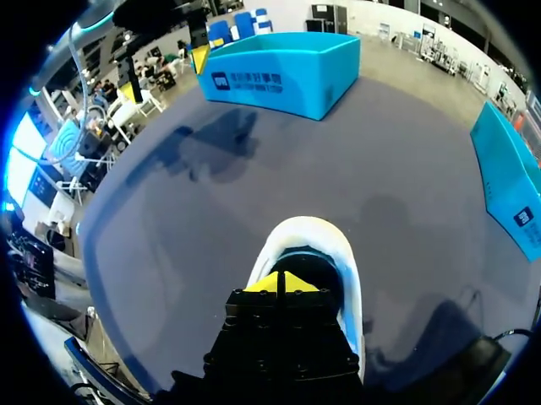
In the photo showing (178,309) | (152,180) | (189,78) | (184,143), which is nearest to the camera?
(178,309)

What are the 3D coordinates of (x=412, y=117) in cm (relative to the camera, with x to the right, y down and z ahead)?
(31.0, -21.5, 30.1)

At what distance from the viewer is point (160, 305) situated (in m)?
0.190

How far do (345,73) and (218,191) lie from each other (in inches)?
14.65

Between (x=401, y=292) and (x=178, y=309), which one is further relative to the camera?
(x=178, y=309)

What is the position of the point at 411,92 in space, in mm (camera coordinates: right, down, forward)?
(408, -365, 361)

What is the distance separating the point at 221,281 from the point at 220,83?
1.426 ft

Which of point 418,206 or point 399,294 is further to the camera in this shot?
point 418,206

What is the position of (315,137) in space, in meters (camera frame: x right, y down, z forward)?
(0.058, -0.122, 0.291)

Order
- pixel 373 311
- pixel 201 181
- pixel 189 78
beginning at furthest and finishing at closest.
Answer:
1. pixel 189 78
2. pixel 201 181
3. pixel 373 311

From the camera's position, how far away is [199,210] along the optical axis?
0.254m

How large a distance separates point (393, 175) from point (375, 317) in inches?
8.18

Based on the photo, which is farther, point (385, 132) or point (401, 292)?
point (385, 132)

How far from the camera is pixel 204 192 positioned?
0.268 meters

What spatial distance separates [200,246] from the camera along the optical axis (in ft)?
0.745

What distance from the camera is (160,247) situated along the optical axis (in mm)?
234

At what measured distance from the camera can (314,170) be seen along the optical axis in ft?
0.847

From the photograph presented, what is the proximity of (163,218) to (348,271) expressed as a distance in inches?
11.59

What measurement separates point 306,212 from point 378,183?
0.118 m

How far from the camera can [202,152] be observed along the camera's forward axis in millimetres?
317

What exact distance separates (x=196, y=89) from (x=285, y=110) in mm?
453

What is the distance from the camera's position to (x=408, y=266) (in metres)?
0.177

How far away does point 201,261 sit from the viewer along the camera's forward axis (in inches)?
8.53
